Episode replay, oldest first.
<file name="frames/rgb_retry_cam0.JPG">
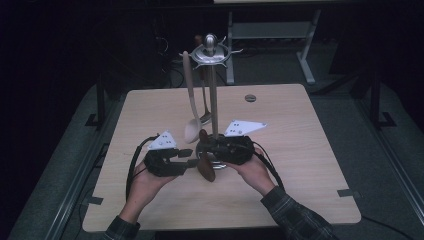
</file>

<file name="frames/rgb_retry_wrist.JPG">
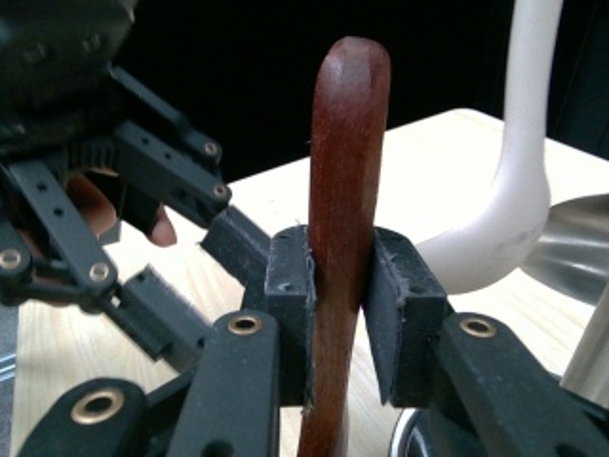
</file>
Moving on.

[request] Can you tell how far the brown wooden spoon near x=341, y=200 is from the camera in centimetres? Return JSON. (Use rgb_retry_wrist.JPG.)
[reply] {"estimate_cm": 8.2}
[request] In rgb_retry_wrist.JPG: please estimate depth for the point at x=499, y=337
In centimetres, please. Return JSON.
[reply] {"estimate_cm": 6.6}
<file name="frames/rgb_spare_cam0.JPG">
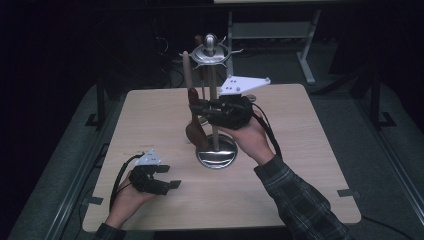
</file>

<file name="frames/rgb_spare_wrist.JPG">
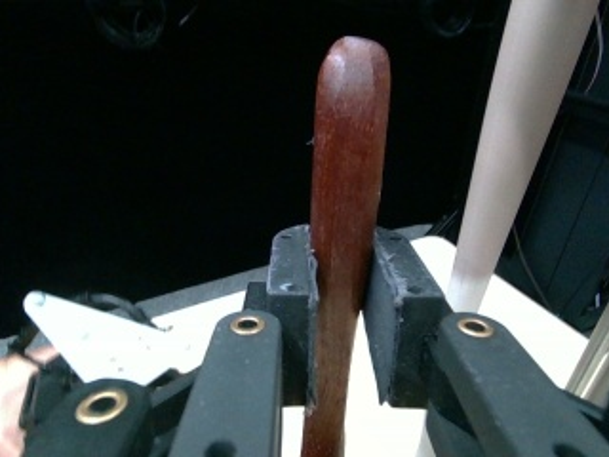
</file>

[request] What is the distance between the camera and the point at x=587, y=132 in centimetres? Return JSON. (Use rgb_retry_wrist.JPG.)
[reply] {"estimate_cm": 122.3}
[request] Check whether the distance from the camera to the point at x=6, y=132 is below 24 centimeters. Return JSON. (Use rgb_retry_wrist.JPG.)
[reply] {"estimate": true}
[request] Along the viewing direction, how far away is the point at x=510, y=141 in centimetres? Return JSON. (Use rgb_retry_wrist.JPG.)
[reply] {"estimate_cm": 13.3}
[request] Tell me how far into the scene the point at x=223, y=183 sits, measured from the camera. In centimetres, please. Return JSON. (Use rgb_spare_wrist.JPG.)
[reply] {"estimate_cm": 115.4}
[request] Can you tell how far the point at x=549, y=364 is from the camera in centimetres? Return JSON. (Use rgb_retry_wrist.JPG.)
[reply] {"estimate_cm": 27.2}
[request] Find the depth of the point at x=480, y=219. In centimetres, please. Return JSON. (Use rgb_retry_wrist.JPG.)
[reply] {"estimate_cm": 14.5}
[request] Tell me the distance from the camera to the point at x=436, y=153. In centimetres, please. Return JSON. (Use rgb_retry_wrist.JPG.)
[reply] {"estimate_cm": 50.2}
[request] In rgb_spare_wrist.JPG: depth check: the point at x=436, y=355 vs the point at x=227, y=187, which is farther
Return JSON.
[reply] {"estimate": "point at x=227, y=187"}
